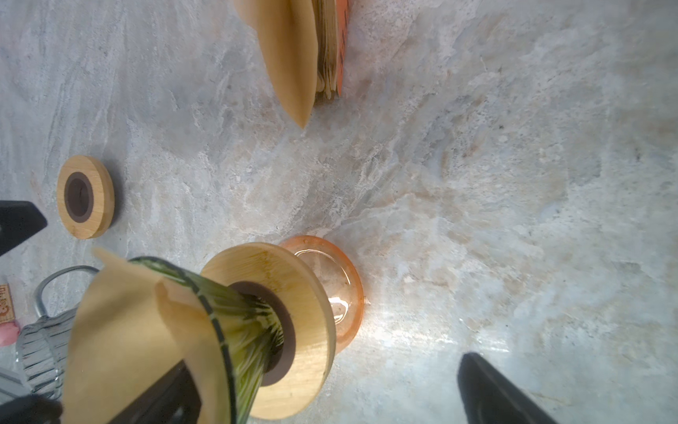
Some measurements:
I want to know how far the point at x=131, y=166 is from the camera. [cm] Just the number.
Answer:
33.3
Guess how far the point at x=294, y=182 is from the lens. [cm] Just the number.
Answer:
25.7
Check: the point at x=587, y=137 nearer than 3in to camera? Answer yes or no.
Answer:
no
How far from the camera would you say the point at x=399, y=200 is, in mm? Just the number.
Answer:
224
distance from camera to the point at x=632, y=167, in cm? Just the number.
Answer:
17.5
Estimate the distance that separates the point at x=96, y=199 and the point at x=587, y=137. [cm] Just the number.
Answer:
48.3
